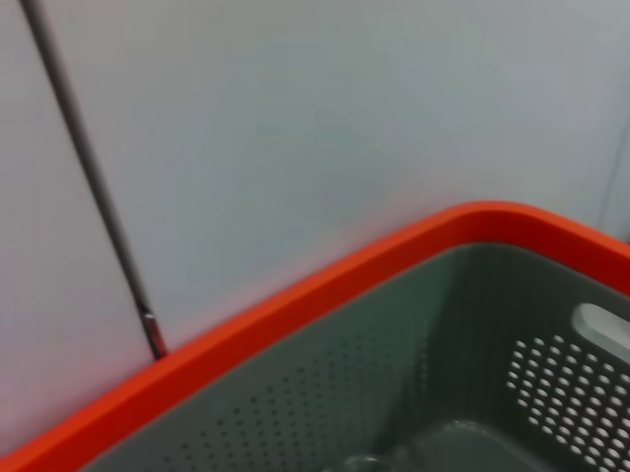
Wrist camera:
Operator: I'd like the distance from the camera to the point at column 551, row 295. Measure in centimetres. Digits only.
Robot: 34.7
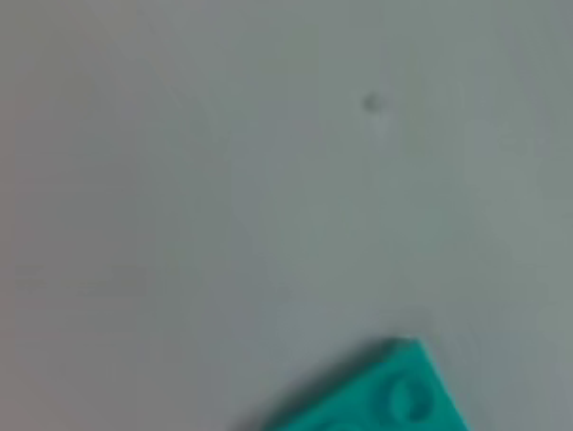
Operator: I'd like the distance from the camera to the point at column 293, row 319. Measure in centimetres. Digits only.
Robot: 20.5
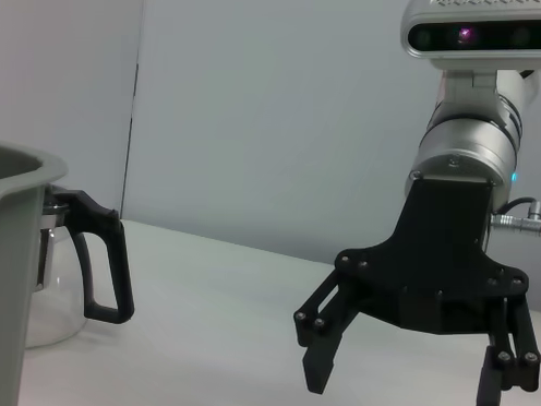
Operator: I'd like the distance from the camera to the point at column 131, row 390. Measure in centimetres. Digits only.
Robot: 47.7
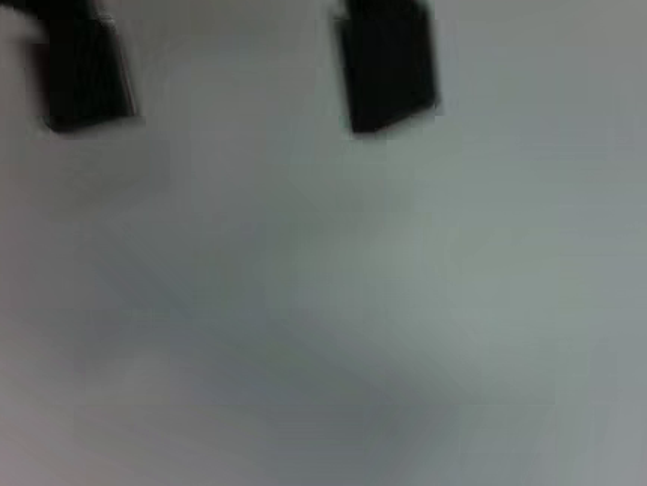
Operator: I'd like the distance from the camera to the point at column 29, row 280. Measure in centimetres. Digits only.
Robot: 25.6
